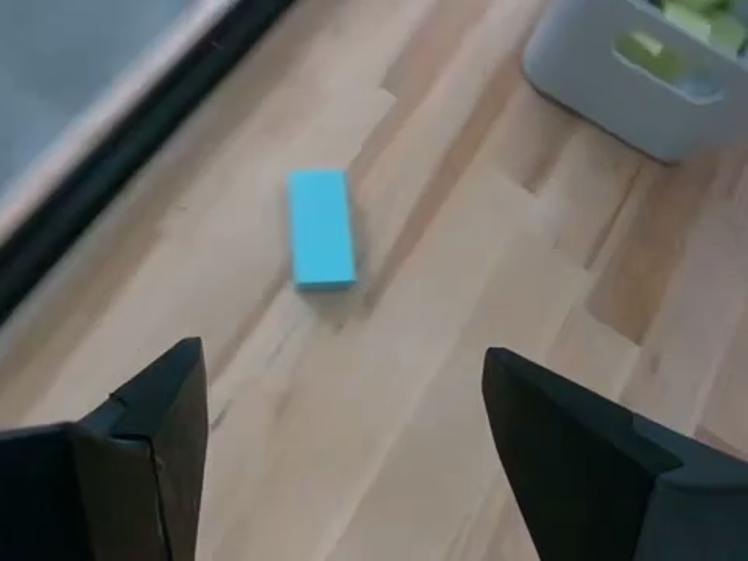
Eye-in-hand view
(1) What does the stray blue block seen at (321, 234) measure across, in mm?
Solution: 30 mm
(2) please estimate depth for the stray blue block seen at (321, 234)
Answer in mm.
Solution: 250 mm
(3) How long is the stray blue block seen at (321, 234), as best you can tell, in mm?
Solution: 62 mm
